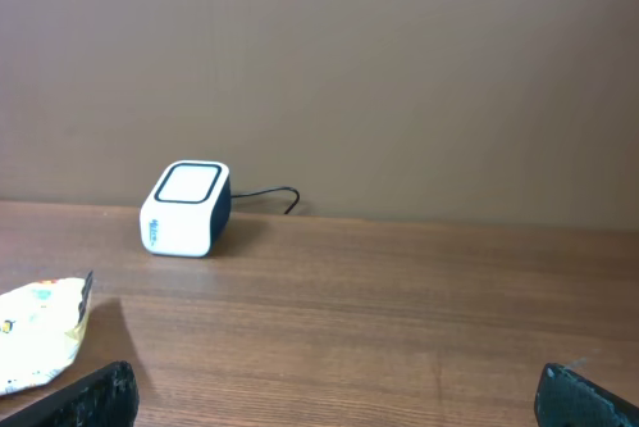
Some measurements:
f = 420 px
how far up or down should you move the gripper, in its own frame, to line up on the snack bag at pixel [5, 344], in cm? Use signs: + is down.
13.6
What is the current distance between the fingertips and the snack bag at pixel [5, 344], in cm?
33.3
